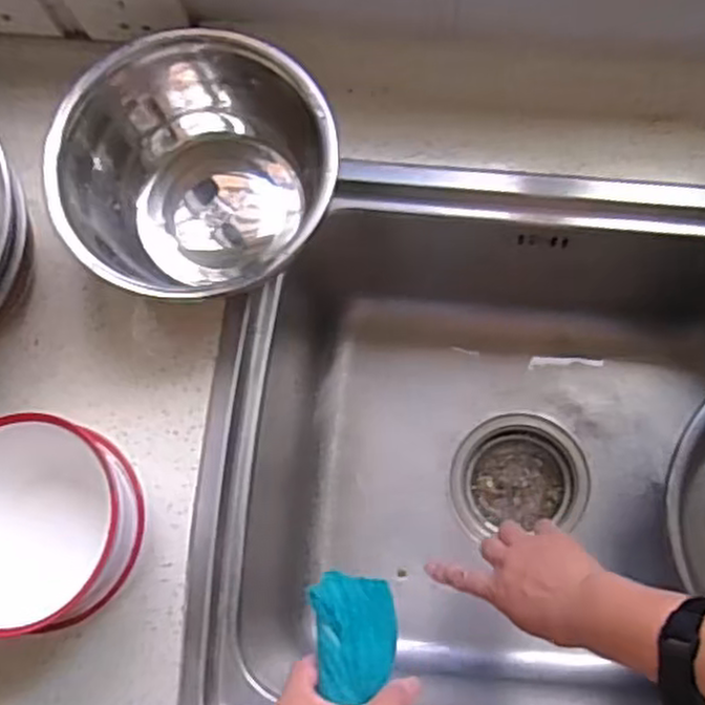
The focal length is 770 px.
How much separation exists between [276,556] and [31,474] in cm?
24.3

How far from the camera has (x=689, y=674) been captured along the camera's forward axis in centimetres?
40.7

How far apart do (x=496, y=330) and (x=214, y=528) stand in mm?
358

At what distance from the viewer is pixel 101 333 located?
0.633 meters

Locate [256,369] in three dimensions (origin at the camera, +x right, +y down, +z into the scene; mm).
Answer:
(-72, 15, 611)

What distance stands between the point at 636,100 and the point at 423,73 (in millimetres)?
168

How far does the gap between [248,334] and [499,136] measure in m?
0.255

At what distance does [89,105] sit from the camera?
560 mm

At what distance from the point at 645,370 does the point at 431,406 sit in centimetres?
22.4

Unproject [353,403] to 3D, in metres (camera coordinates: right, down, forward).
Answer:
(0.004, 0.054, 0.789)

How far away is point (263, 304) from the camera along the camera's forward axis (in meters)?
0.624

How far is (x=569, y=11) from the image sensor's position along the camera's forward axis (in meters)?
0.583

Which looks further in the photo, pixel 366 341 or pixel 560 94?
pixel 366 341

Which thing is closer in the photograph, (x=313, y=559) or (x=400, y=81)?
(x=400, y=81)

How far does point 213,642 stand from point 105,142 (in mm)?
361

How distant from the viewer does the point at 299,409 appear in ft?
2.431

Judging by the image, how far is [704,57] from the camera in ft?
1.877

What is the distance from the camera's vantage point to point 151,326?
624 millimetres

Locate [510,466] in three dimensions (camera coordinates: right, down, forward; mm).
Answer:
(172, 123, 806)

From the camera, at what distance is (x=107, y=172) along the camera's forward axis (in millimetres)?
578
